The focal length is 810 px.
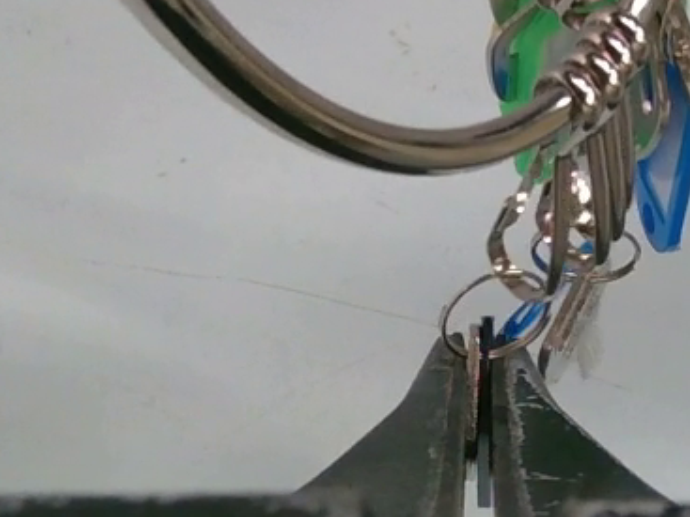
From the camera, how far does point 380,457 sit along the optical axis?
0.293 feet

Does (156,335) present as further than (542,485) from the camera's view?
Yes

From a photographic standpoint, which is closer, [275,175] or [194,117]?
[275,175]

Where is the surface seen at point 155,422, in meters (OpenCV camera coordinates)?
(-0.077, 0.069, 0.360)

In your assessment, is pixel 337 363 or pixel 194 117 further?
pixel 194 117

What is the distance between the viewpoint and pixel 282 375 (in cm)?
36.3

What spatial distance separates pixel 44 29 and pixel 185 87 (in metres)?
0.106

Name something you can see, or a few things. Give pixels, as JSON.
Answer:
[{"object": "keys", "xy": [606, 85]}, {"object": "keyring", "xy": [256, 87]}]

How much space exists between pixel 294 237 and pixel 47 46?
0.212 meters

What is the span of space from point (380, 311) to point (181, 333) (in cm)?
9.0

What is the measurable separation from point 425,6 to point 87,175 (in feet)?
0.700

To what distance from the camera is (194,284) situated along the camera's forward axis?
397 millimetres

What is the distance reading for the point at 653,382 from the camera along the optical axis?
1.089 feet

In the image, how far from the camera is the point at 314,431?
0.346 metres

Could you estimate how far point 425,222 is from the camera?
397 millimetres

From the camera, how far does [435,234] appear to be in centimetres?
39.3

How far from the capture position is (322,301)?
14.98 inches

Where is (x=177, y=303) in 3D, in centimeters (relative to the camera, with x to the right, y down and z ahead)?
(-7.4, 2.1, 39.3)
